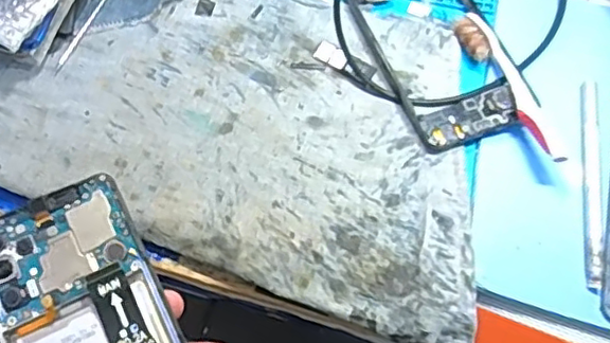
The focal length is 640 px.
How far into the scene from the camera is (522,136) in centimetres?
39.5

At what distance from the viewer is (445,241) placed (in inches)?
14.21

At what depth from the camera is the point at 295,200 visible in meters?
0.361

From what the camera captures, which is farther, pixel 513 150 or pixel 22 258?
pixel 513 150

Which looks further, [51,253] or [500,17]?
[500,17]

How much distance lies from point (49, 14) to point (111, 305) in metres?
0.178

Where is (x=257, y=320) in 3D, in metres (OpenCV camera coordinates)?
(-0.060, 0.173, 0.763)

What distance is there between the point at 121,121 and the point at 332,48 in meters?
0.139

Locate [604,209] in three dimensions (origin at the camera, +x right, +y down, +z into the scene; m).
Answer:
(0.160, 0.019, 0.389)

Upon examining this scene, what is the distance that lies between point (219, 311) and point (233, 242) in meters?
0.433

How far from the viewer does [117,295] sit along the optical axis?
0.859ft

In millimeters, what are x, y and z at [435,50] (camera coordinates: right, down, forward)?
(78, -76, 409)

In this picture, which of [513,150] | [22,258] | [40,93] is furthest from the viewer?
[513,150]

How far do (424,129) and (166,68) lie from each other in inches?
6.16

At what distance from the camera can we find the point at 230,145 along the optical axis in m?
0.365

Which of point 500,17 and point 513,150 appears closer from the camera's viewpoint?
point 513,150

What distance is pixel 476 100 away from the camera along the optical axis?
39.6 cm

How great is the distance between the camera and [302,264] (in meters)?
0.346

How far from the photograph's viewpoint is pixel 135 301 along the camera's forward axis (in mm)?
264

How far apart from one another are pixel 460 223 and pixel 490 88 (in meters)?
0.089

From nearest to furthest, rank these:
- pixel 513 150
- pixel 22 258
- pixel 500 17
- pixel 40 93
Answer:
pixel 22 258 < pixel 40 93 < pixel 513 150 < pixel 500 17

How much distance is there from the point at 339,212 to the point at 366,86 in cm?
8.4

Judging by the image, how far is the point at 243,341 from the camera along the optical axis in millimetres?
767
